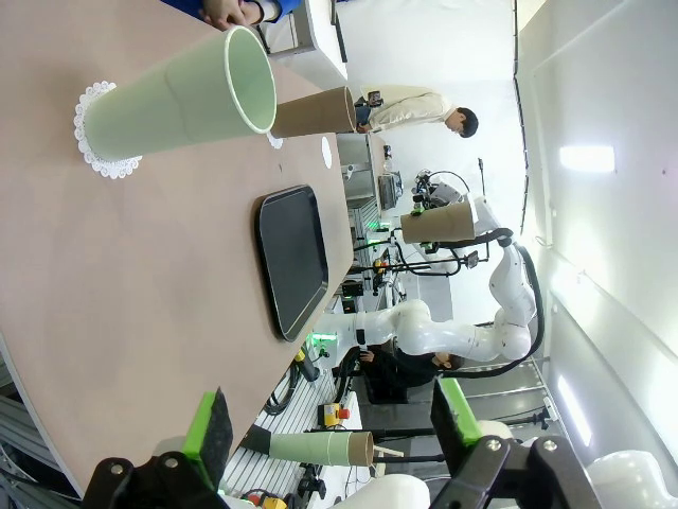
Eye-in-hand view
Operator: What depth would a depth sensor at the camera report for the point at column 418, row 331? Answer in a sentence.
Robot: From the viewpoint of this photo, the point at column 418, row 331 is 3.7 ft away.
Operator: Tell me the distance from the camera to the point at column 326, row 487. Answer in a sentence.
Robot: In camera coordinates, the point at column 326, row 487 has a depth of 3.4 ft.
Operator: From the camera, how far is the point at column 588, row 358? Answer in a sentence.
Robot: The camera's distance to the point at column 588, row 358 comes out to 9.6 ft.
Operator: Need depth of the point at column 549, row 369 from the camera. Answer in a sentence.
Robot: The distance between the lens and the point at column 549, row 369 is 13.1 ft.
